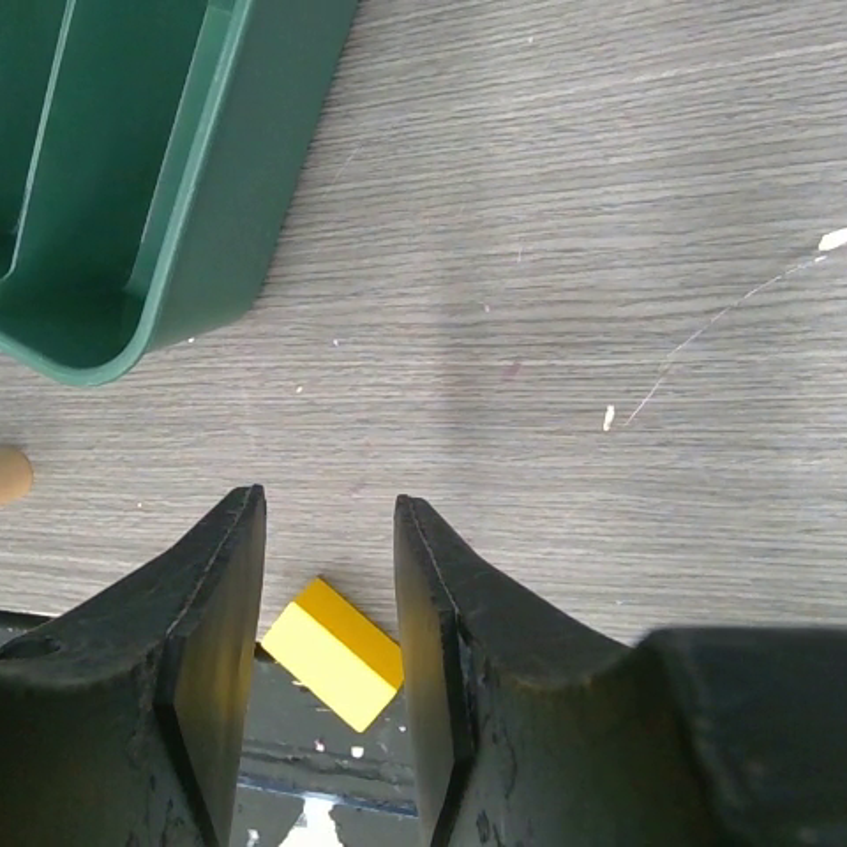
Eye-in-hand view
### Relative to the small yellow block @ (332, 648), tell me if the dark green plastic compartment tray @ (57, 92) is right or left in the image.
left

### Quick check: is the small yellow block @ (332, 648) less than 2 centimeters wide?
no

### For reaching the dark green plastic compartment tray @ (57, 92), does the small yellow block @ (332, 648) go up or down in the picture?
up

